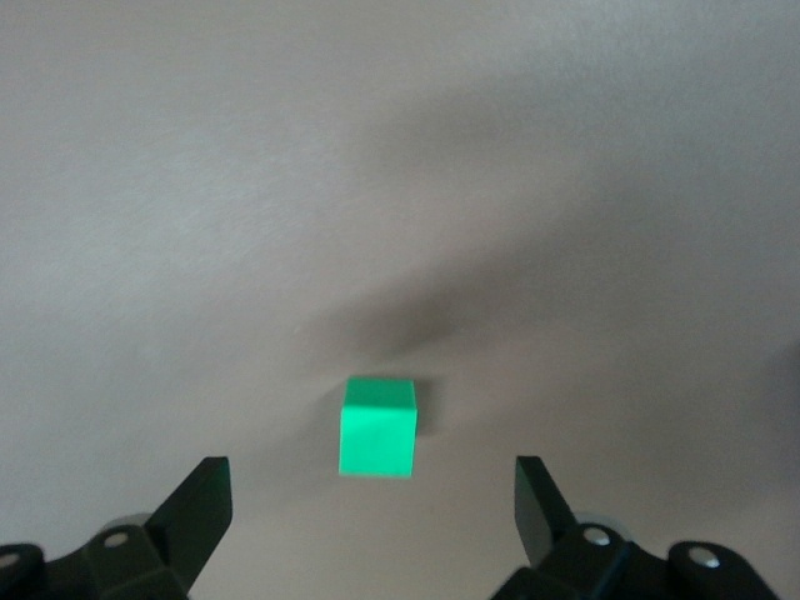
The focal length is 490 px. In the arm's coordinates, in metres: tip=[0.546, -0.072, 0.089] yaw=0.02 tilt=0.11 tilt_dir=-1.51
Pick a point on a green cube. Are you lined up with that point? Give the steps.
Green cube: at (379, 411)
Going straight down, the gripper lands at: (381, 410)
Gap right in the image ≈ -0.001 m
Gap up in the image ≈ -0.001 m
Image right, in the arm's axes = (cos(yaw), sin(yaw)) = (cos(0.02), sin(0.02)) = (1.000, 0.020)
Image up, in the arm's axes = (-sin(yaw), cos(yaw)) = (-0.020, 1.000)
Move = gap right × image right + gap up × image up = -0.001 × (1.000, 0.020) + (-0.001) × (-0.020, 1.000) = (-0.001, -0.001) m
New position = tip + move = (0.546, -0.072) + (-0.001, -0.001) = (0.545, -0.073) m
Distance to move = √((-0.001)² + (-0.001)²) = 0.001 m
Lined up (within 0.02 m)? 0.001 < 0.02, so yes
